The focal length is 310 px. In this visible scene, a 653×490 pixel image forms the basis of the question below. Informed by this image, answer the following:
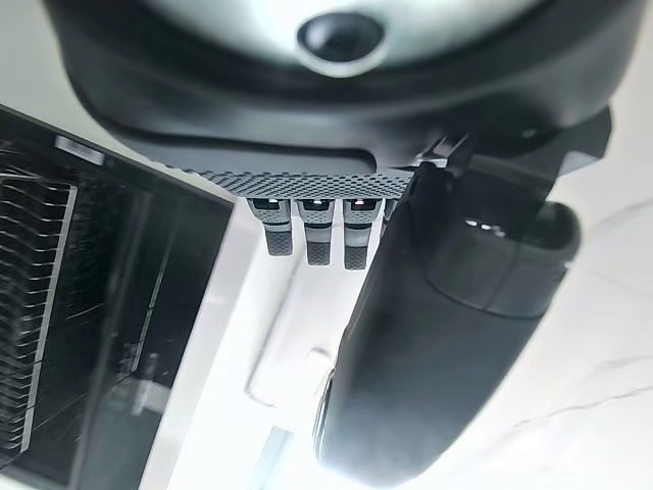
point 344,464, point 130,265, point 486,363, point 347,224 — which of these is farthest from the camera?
point 130,265

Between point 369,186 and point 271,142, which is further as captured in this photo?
point 369,186

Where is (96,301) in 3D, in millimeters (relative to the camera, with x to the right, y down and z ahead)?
(-326, 59, 408)

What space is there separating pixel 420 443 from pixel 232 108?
8.5 centimetres

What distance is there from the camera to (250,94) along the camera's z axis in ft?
0.16

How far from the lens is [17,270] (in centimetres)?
39.4

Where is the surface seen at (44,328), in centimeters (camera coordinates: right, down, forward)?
(-40.3, 9.6, 41.2)

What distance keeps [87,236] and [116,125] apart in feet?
1.44

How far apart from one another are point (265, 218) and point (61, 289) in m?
0.41

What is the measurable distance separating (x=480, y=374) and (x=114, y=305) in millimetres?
476

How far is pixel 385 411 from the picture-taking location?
75 mm

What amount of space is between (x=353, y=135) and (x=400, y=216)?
0.063 ft

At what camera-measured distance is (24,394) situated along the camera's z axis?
0.43 meters

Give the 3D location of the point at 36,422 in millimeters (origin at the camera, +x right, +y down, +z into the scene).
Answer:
(-448, 241, 441)

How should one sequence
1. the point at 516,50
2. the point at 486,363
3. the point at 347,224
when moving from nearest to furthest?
the point at 516,50, the point at 486,363, the point at 347,224

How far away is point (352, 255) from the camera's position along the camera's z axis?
8.04 inches

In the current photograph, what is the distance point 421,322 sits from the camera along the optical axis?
0.209 feet

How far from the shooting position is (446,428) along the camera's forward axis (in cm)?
7.4

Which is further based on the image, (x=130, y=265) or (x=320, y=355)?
(x=320, y=355)

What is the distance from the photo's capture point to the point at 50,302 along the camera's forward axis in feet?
1.33

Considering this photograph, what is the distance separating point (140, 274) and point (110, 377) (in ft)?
0.52

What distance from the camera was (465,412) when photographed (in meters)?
0.07

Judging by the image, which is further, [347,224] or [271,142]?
[347,224]
